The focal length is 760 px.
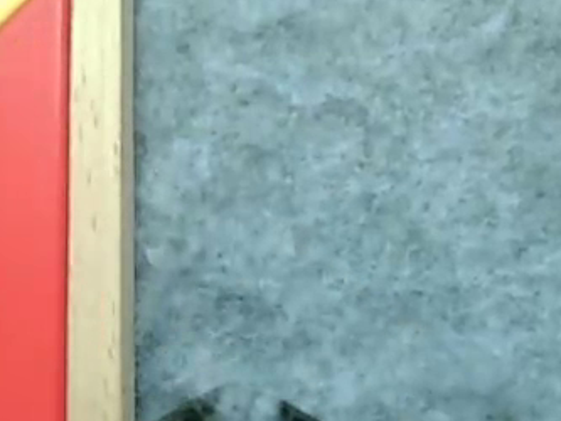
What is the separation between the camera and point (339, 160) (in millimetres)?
144

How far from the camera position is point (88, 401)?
0.129 meters

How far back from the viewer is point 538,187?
0.141 meters

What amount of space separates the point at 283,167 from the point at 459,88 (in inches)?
1.44

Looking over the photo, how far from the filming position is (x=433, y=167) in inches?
5.61

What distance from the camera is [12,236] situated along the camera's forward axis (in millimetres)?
135

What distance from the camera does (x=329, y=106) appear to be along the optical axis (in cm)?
14.6

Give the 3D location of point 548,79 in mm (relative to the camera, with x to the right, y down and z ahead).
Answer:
(51, -25, 145)

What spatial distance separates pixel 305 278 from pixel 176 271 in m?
0.024

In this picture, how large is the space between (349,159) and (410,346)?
0.037 m

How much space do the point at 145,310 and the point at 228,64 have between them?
0.050 m

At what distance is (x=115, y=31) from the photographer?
0.474 feet

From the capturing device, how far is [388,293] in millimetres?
138

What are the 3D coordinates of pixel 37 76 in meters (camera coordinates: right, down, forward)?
(-0.044, -0.024, 0.141)

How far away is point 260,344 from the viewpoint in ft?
0.448

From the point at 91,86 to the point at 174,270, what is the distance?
0.037 metres

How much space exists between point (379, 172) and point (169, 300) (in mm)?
46

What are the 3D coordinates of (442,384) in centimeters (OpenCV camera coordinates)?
(2.9, 3.1, 13.4)
